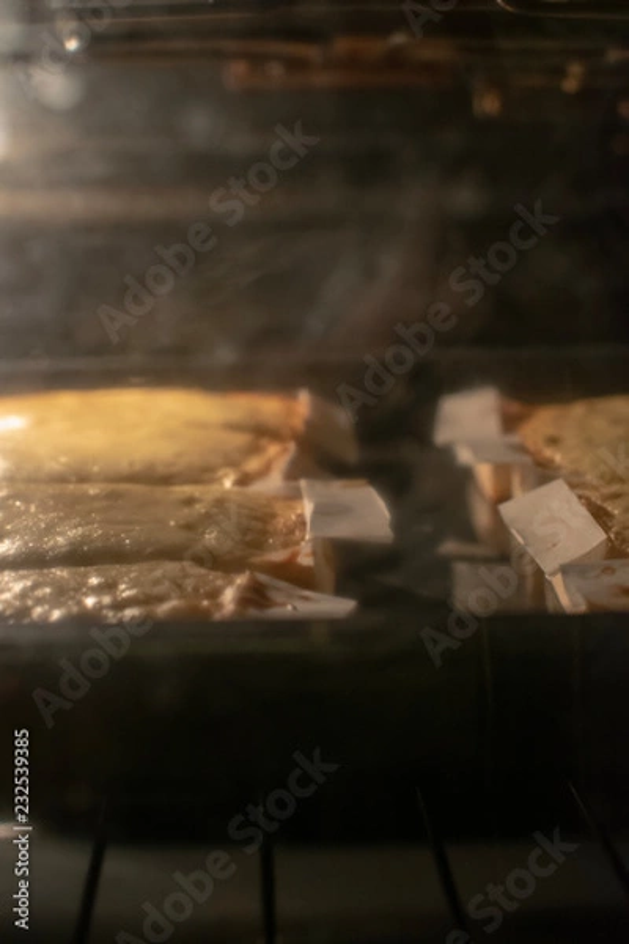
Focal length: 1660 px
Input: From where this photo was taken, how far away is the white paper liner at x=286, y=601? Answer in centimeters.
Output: about 82 cm
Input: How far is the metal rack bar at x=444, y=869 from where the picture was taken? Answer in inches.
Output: about 28 in
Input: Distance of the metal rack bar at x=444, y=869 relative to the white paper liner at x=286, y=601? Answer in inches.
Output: about 7 in
